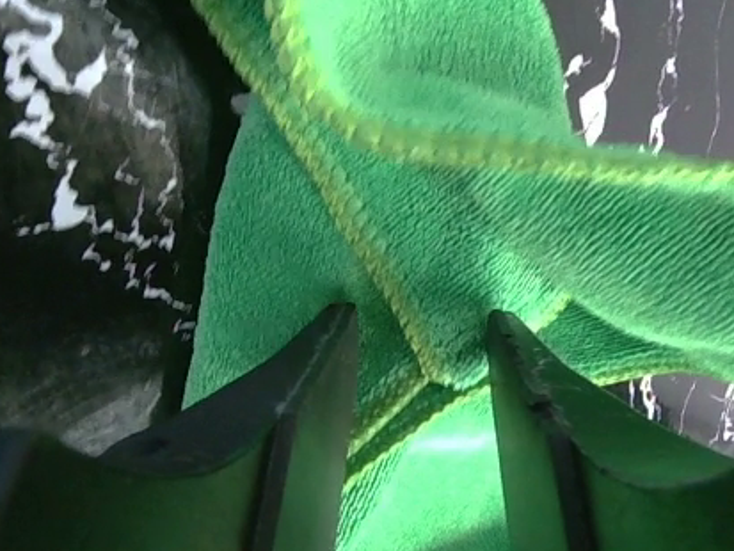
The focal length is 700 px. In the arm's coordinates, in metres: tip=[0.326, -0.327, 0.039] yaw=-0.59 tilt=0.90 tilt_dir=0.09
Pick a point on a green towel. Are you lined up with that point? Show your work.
Green towel: at (414, 180)
Going straight down, the gripper lands at: (422, 330)
Offset right in the picture ≈ -0.008 m
Offset up in the picture ≈ 0.035 m
Picture right, in the arm's axes = (cos(yaw), sin(yaw)) = (cos(-0.59), sin(-0.59)) = (0.831, -0.556)
Picture up, in the arm's axes = (-sin(yaw), cos(yaw)) = (0.556, 0.831)
Move = offset right × picture right + offset up × picture up = -0.008 × (0.831, -0.556) + 0.035 × (0.556, 0.831) = (0.013, 0.034) m
Target = tip + move = (0.326, -0.327) + (0.013, 0.034) = (0.339, -0.293) m
Distance to move = √(0.013² + 0.034²) = 0.036 m
Lined up (within 0.02 m)? 0.036 ≥ 0.02, so no
